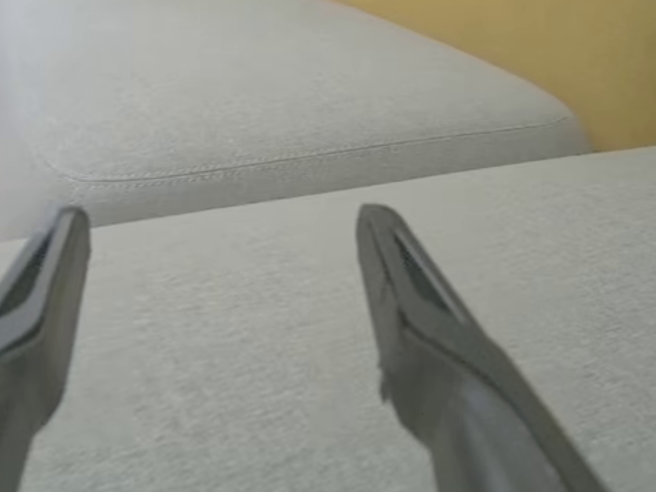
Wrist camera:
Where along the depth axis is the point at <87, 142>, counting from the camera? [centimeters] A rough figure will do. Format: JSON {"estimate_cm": 52}
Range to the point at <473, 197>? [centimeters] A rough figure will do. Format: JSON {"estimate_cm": 41}
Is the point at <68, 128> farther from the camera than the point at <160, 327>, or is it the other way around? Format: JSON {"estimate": "point at <68, 128>"}
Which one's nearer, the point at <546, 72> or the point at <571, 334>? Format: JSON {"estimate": "point at <571, 334>"}
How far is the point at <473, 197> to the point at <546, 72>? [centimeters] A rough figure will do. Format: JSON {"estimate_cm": 45}
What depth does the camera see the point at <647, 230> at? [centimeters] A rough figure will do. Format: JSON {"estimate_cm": 37}
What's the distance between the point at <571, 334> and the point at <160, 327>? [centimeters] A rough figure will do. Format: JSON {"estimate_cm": 16}
